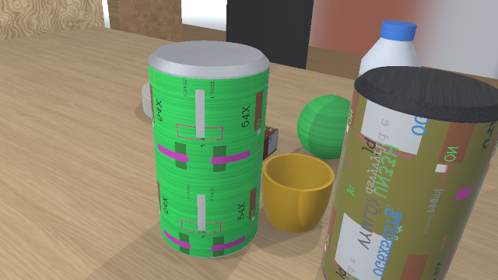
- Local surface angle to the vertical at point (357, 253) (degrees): 0
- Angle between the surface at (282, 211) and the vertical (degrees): 6
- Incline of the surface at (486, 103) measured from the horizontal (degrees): 2
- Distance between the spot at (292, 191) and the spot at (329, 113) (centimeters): 11
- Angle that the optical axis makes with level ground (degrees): 27
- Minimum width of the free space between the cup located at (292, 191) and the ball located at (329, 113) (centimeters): 5
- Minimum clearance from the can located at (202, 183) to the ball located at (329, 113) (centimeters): 9
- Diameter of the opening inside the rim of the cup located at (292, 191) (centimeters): 5
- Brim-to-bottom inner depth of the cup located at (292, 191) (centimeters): 3
